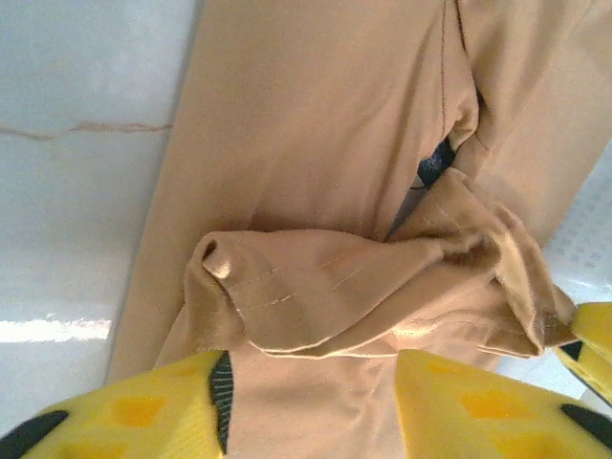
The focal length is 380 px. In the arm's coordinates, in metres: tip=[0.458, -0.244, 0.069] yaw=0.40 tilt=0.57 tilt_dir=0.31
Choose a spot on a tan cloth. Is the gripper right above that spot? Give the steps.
Tan cloth: at (317, 102)
Going straight down, the gripper lands at: (273, 320)
Gap right in the image ~ 0.029 m
Gap up in the image ~ 0.055 m
Image right, in the arm's axes = (cos(yaw), sin(yaw)) = (cos(0.40), sin(0.40)) = (0.921, 0.389)
Image up, in the arm's axes = (-sin(yaw), cos(yaw)) = (-0.389, 0.921)
Move = gap right * image right + gap up * image up = 0.029 * (0.921, 0.389) + 0.055 * (-0.389, 0.921) = (0.005, 0.062) m
Target = tip + move = (0.458, -0.244) + (0.005, 0.062) = (0.463, -0.182) m
Distance to move = sqrt(0.005**2 + 0.062**2) = 0.062 m
Lined up (within 0.02 m)? 0.062 >= 0.02, so no
